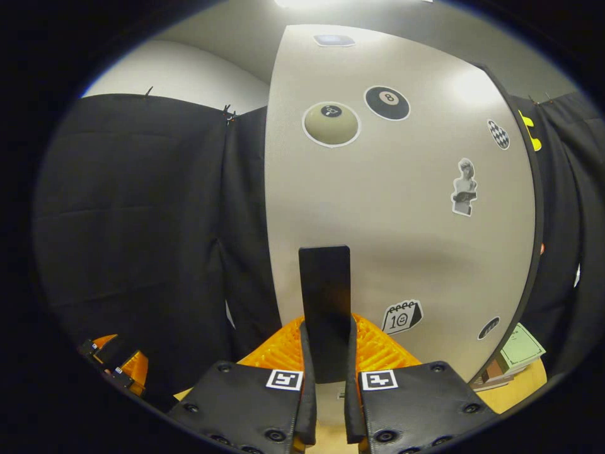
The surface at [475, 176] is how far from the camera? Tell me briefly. Looks like 14.0 cm.
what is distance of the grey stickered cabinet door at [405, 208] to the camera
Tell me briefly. About 14.0 cm from the camera.
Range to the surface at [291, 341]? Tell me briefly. About 9.6 cm from the camera.
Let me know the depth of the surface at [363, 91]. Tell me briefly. Approximately 14.1 cm.
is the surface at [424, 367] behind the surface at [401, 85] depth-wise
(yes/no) No.
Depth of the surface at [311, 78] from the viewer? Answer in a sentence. It's 14.5 cm away.
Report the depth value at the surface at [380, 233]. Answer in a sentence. I'd say 14.1 cm.
